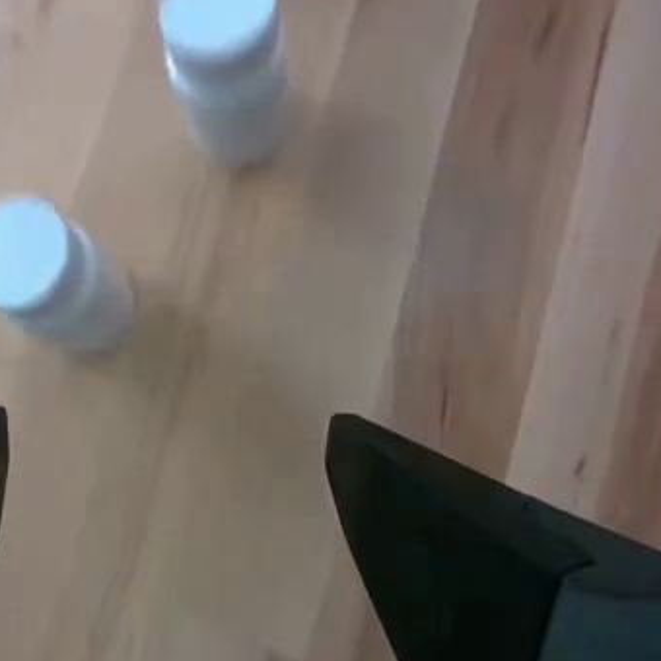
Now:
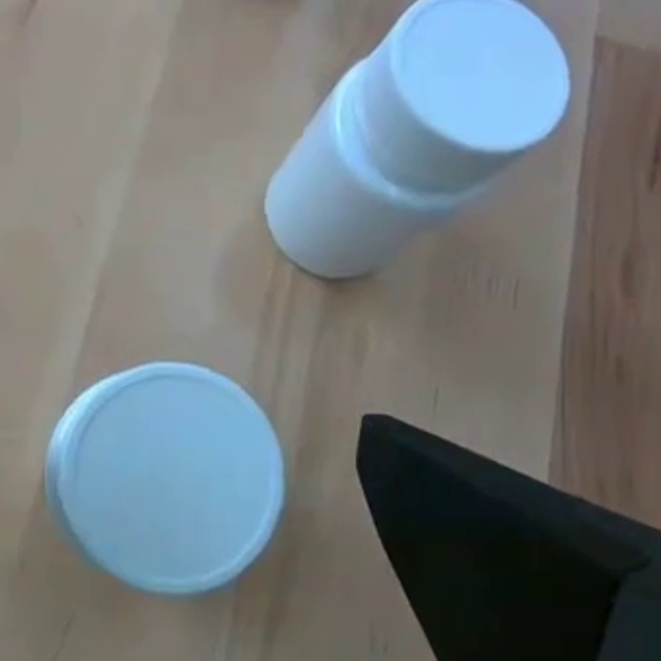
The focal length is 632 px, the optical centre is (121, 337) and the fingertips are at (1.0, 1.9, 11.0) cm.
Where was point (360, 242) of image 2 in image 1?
[224, 137]
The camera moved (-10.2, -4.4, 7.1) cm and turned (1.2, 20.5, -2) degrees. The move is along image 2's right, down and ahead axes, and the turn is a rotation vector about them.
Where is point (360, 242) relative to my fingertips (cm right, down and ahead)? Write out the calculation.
Same point in image 1: (224, 137)
Lens distortion: small
Without the rotation = (224, 137) rotated by (-1.2, -20.5, 2) degrees = (2, 150)
Shift in x = 2 − 360 = -358 px
Pixels from centre = 2 − 121 = -119 px
Depth = (focal length × move right − pixels from centre × move ahead) / shift = (632 × (-10.2) − (-119) × 7.1) / (-358) = (-6446.4 − (-844.9)) / (-358) = -5601.5 / (-358) = 15.6 cm
Right of the camera = (x − centre x) × depth / focal length = (360 − 121) × 15.6 / 632 = 5.9 cm
Down from the camera = (y − centre y) × depth / focal length = (242 − 337) × 15.6 / 632 = -2.3 cm
Offset = (right, down, depth) − fingertips = (5.9, -2.3, 15.6) − (1.0, 1.9, 11.0) = (4.9, -4.2, 4.6) cm
Between the fingers? no
